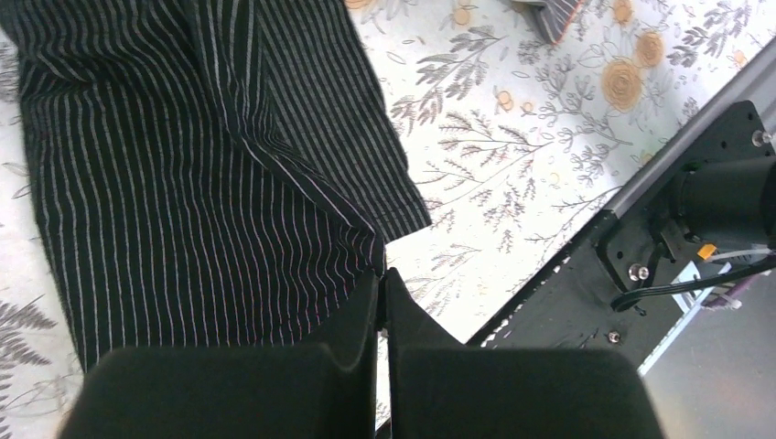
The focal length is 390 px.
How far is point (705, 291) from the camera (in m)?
0.338
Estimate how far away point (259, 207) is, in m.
0.215
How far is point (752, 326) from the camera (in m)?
0.359
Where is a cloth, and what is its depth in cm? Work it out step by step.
Location: (224, 192)
Edge pixels: (31, 193), (392, 127)
Size in the image = sqrt((392 - 31)^2 + (193 - 127)^2) = 367 px
Real size: about 19.0 cm
Depth = focal length * real size / size in the image = 390 * 19.0 / 367 = 20.2 cm
